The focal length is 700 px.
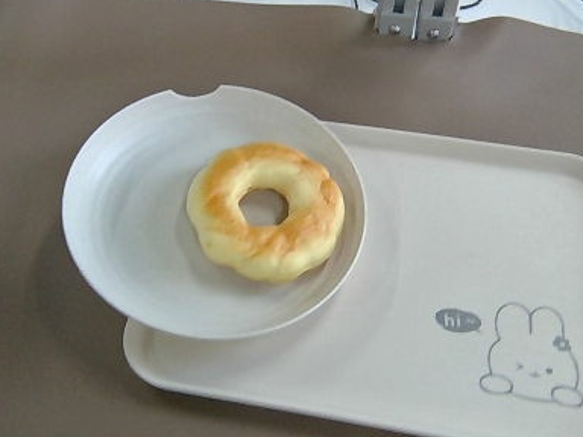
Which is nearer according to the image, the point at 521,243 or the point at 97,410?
the point at 97,410

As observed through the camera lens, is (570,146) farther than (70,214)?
Yes

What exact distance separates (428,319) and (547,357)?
73 mm

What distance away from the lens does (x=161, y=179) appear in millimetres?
494

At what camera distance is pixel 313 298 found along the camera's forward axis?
43.9 centimetres

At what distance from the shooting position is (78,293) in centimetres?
46.1

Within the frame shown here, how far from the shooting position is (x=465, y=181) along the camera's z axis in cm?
51.1

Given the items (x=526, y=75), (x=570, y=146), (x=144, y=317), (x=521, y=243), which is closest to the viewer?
(x=144, y=317)

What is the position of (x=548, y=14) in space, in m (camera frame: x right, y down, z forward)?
(0.284, -0.226, 0.774)

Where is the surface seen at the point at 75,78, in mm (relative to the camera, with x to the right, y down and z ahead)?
(-180, -117, 576)

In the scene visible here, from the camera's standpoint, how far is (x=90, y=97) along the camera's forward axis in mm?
562

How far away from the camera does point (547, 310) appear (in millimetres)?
453

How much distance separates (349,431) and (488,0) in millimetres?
561

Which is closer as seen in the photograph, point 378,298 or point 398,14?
point 378,298

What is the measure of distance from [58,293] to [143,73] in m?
0.208

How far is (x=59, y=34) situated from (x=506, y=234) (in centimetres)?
40.9

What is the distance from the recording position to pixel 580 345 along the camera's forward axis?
43.9 cm

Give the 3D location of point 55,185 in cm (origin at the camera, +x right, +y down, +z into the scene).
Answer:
(-17.4, -2.4, 51.2)

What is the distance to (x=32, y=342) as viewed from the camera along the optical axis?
0.442m

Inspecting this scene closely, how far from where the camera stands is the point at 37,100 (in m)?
0.561

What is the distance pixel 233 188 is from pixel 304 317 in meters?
0.096

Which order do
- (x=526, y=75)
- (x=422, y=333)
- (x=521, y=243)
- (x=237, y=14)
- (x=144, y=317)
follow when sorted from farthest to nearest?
1. (x=237, y=14)
2. (x=526, y=75)
3. (x=521, y=243)
4. (x=422, y=333)
5. (x=144, y=317)

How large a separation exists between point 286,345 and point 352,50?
27.3cm
